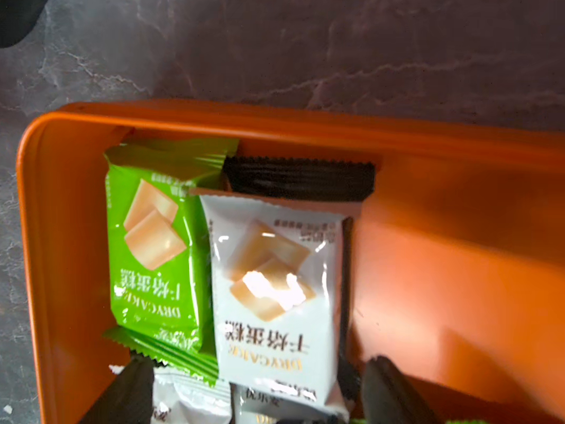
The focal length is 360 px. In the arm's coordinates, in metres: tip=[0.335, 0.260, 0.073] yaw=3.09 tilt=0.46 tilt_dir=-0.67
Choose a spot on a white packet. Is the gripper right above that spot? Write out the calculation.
White packet: at (275, 286)
Spot straight below the gripper: (286, 323)
Error right in the picture ≈ -0.004 m
Error up in the picture ≈ 0.012 m
Picture right, in the arm's axes = (cos(yaw), sin(yaw)) = (cos(3.09), sin(3.09)) = (-0.999, 0.052)
Picture up, in the arm's axes = (-sin(yaw), cos(yaw)) = (-0.052, -0.999)
Move = error right × picture right + error up × picture up = -0.004 × (-0.999, 0.052) + 0.012 × (-0.052, -0.999) = (0.003, -0.012) m
Goal = tip + move = (0.335, 0.260) + (0.003, -0.012) = (0.338, 0.248) m
Distance to move = √(0.003² + (-0.012)²) = 0.012 m
Lined up (within 0.02 m)? 0.012 < 0.02, so yes
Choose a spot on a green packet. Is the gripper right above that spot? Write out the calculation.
Green packet: at (155, 245)
Spot straight below the gripper: (286, 323)
Error right in the picture ≈ -0.051 m
Error up in the picture ≈ 0.018 m
Picture right, in the arm's axes = (cos(yaw), sin(yaw)) = (cos(3.09), sin(3.09)) = (-0.999, 0.052)
Picture up, in the arm's axes = (-sin(yaw), cos(yaw)) = (-0.052, -0.999)
Move = error right × picture right + error up × picture up = -0.051 × (-0.999, 0.052) + 0.018 × (-0.052, -0.999) = (0.050, -0.021) m
Goal = tip + move = (0.335, 0.260) + (0.050, -0.021) = (0.385, 0.239) m
Distance to move = √(0.050² + (-0.021)²) = 0.054 m
Lined up (within 0.02 m)? 0.054 ≥ 0.02, so no
